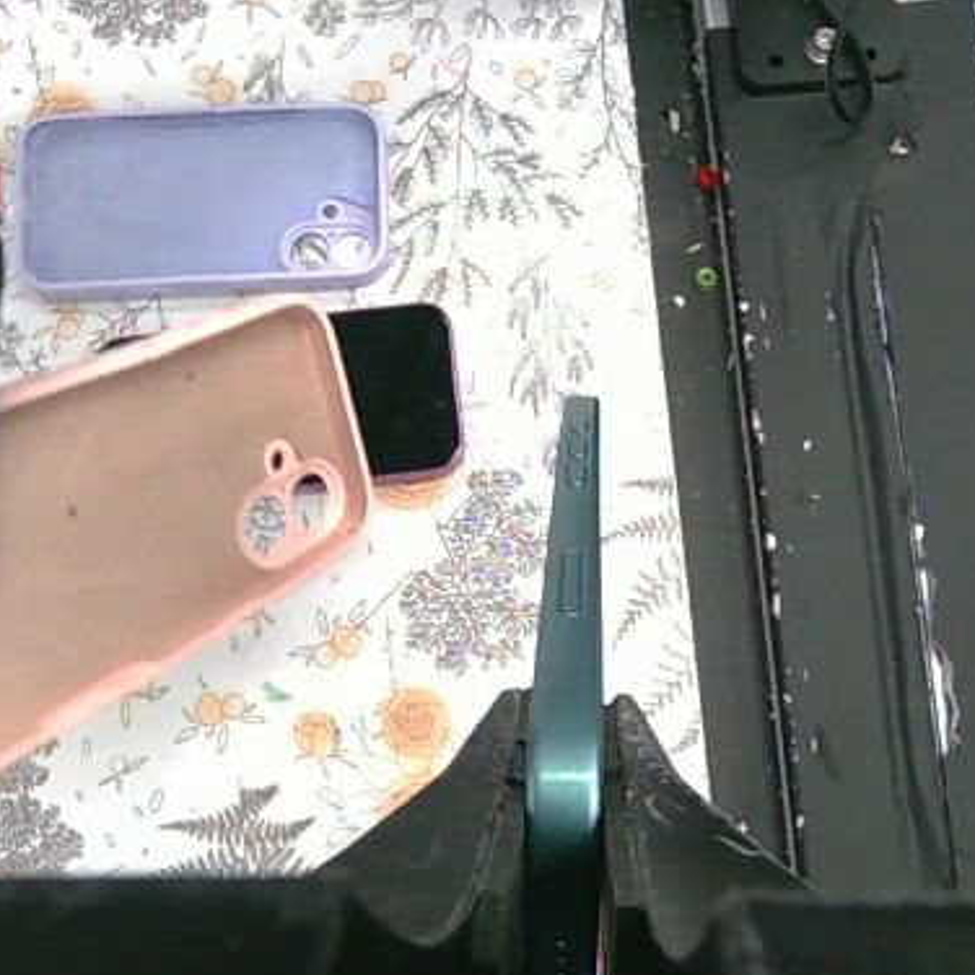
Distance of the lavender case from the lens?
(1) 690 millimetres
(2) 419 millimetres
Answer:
2
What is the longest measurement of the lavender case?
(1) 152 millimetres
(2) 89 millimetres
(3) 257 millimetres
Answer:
1
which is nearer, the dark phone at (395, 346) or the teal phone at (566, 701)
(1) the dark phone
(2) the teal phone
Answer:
2
